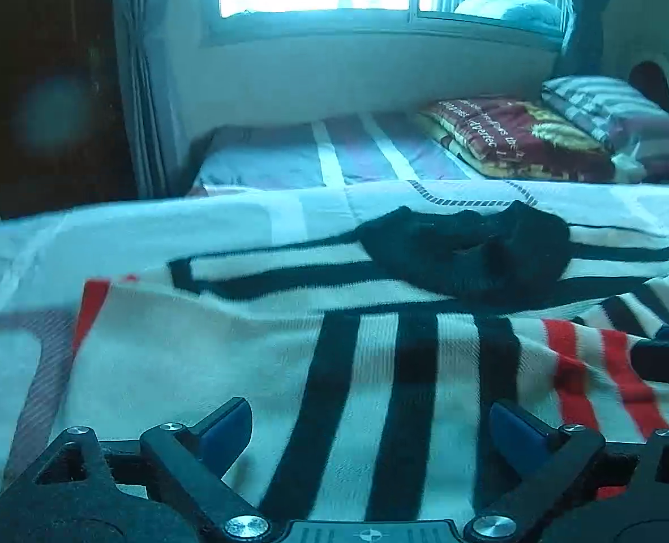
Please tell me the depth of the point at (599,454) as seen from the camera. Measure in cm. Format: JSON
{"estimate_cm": 8}
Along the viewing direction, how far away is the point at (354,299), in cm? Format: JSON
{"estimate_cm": 22}
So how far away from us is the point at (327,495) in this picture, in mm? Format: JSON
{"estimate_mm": 126}
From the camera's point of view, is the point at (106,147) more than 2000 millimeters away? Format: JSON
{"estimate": false}
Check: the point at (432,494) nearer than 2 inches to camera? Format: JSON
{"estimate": false}
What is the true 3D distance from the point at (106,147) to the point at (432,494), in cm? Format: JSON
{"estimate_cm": 190}
